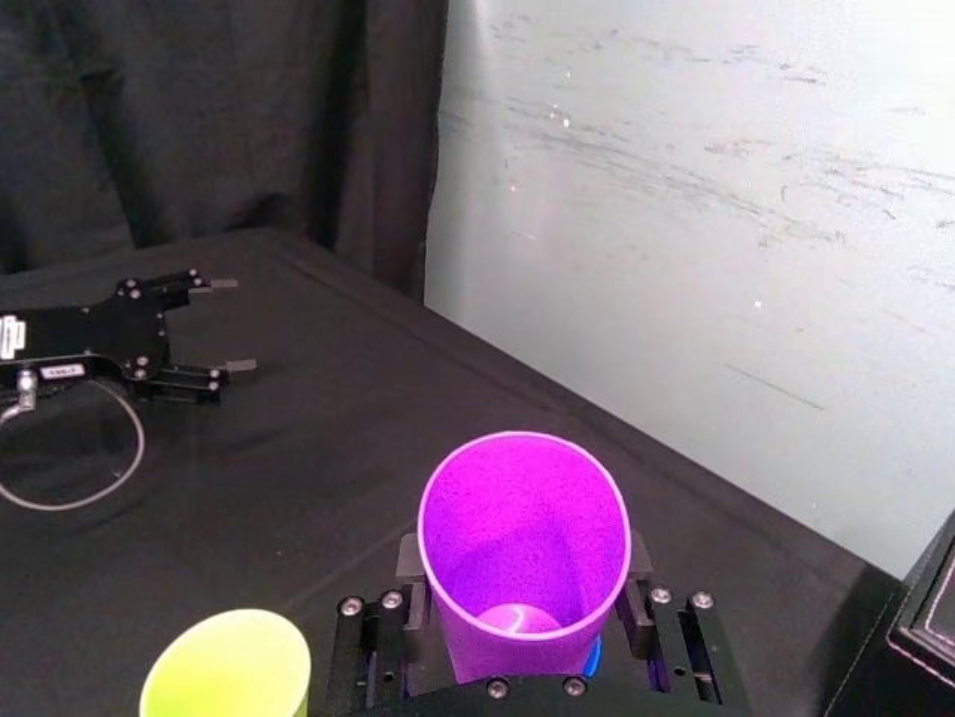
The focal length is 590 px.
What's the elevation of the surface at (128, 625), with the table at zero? Its height is 0.0 inches.
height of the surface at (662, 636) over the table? It's 8.2 inches up.
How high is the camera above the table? The camera is at 12.8 inches.
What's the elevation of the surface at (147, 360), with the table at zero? Its height is 4.5 inches.
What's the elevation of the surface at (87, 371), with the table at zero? Its height is 4.2 inches.
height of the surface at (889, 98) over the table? Its height is 10.5 inches.
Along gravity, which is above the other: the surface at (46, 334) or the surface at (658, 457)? It's the surface at (46, 334).
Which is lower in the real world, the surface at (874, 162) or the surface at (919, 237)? The surface at (919, 237) is lower.
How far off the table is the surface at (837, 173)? Its height is 7.8 inches.
